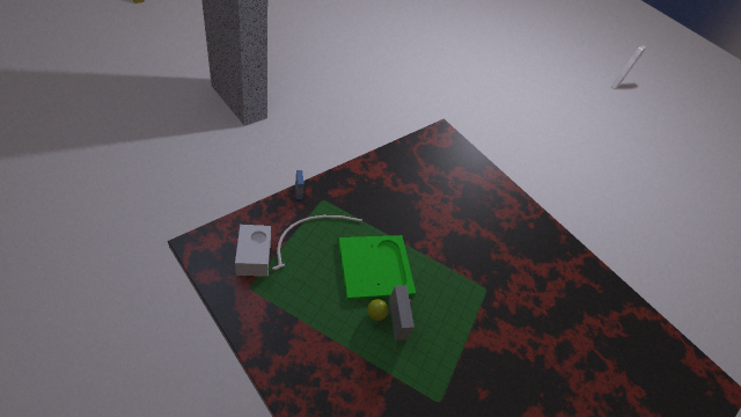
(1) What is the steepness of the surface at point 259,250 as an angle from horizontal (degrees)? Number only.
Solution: 0
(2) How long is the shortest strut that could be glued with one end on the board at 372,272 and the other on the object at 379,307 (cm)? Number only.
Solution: 1.7
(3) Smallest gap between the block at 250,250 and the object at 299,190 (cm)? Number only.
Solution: 13.0
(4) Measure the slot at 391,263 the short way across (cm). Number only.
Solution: 5.3
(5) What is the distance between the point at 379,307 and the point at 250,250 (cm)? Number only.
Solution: 28.9
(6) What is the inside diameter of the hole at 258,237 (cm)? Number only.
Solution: 3.2
